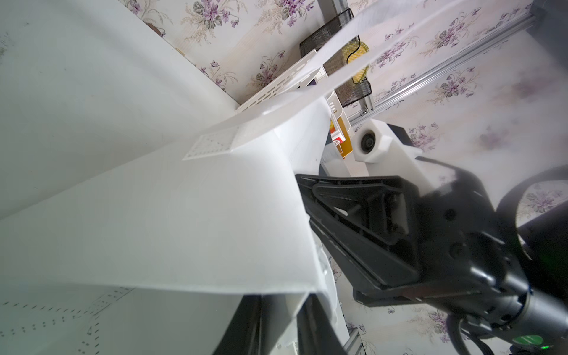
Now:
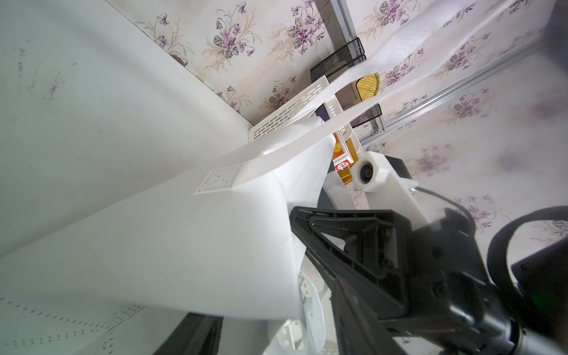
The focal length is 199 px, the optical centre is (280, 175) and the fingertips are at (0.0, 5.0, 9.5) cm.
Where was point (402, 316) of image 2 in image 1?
[415, 282]
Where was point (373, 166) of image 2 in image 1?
[375, 133]
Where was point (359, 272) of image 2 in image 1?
[368, 239]
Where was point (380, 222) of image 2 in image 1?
[387, 189]
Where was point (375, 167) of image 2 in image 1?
[378, 135]
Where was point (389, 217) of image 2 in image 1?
[396, 183]
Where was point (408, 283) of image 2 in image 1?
[420, 248]
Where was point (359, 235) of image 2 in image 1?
[363, 205]
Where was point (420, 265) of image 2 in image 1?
[432, 230]
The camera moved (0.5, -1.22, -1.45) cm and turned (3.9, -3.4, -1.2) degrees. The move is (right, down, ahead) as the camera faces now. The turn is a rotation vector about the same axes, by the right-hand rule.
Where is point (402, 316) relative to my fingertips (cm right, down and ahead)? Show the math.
Same point in image 1: (415, 282)
Lens distortion: small
Corrected for the turn = (415, 282) rotated by (-3.9, 3.4, 1.2) degrees = (437, 309)
Disparity in x = 437 − 402 = 35 px
Pixels from centre = 437 − 280 = 157 px
Depth = (focal length × move right − pixels from centre × move ahead) / disparity = (199 × 0.5 − 157 × (-1.45)) / 35 = (99.5 − (-227.65)) / 35 = 327.15 / 35 = 9.3 cm
Right of the camera ≈ 5.7 cm
Down from the camera ≈ 6.3 cm
From the fingertips = (right, down, depth) − fingertips = (5.7, 6.3, 9.3) − (0.0, 5.0, 9.5) = (5.7, 1.3, -0.2) cm
Between the fingers? no
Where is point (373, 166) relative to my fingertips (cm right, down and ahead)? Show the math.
Same point in image 1: (375, 133)
Lens distortion: small, but non-square pixels can throw off triangulation
Depth by eye ≈ 19.1 cm
Right of the camera = (x − centre x) × depth / focal length = (373 − 280) × 19.1 / 199 = 8.9 cm
Down from the camera = (y − centre y) × depth / focal length = (166 − 175) × 19.1 / 199 = -0.9 cm
From the fingertips = (right, down, depth) − fingertips = (8.9, -0.9, 19.1) − (0.0, 5.0, 9.5) = (8.9, -5.9, 9.6) cm
Between the fingers? no
